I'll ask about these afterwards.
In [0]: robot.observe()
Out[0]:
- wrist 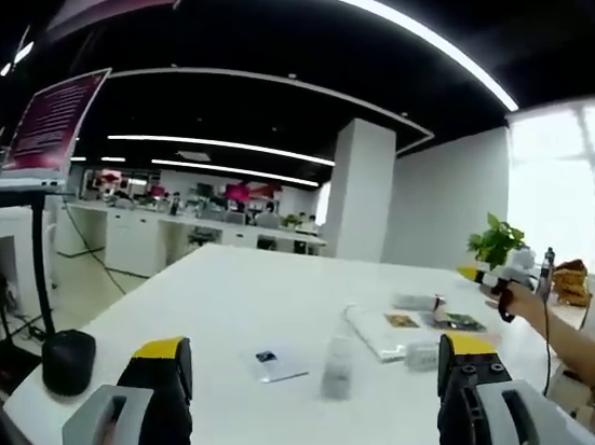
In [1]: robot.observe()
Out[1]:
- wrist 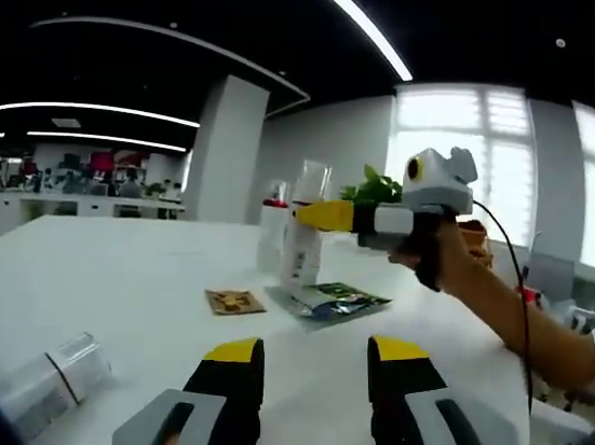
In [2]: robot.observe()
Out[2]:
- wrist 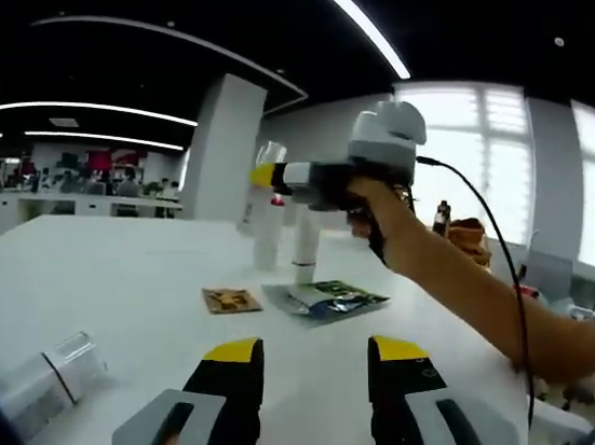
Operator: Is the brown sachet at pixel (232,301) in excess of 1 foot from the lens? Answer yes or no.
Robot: no
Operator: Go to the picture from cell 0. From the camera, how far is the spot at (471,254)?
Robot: 7.2 feet
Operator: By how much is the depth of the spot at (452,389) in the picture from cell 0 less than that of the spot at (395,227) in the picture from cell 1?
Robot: 0.4 feet
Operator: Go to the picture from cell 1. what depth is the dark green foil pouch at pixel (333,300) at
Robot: 1.0 feet
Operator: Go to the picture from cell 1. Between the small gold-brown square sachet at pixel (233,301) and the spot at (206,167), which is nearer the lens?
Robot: the small gold-brown square sachet at pixel (233,301)
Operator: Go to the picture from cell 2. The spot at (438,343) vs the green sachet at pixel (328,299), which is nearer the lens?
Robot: the spot at (438,343)
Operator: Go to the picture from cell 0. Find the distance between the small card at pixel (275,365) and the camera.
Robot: 0.8 feet
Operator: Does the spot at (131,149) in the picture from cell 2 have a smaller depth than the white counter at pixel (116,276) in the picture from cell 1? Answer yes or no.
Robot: no
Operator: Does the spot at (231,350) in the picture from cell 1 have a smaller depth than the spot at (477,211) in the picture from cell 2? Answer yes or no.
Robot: yes
